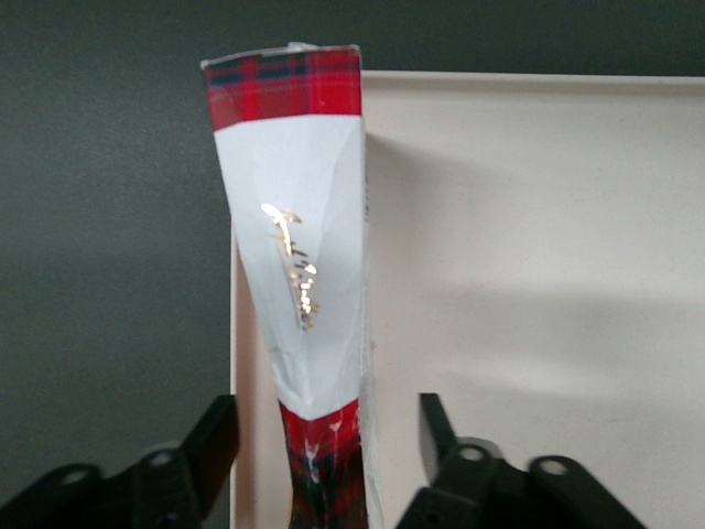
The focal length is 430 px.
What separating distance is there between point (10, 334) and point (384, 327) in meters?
0.20

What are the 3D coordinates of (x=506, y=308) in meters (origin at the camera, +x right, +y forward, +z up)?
(0.075, 0.212, -0.019)

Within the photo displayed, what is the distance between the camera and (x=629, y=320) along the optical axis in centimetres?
20.9

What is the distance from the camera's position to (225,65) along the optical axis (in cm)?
10.3

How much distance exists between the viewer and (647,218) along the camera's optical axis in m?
0.20

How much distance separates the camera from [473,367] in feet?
0.70

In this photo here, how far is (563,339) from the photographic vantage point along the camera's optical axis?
0.693 ft

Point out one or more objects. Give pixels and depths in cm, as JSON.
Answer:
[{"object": "beige tray", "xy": [530, 276], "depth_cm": 21.0}, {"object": "red cookie box", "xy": [291, 220], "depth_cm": 10.2}]

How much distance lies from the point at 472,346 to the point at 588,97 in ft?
0.43

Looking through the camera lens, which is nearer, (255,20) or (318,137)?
(318,137)

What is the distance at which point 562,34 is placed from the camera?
0.20 m

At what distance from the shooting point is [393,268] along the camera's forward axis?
213 mm

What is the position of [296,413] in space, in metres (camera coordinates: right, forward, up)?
(-0.014, 0.102, -0.034)

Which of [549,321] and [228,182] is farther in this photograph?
[549,321]

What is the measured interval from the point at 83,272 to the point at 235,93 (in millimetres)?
171

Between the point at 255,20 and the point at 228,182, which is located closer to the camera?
the point at 228,182

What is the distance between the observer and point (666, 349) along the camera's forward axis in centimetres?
20.9
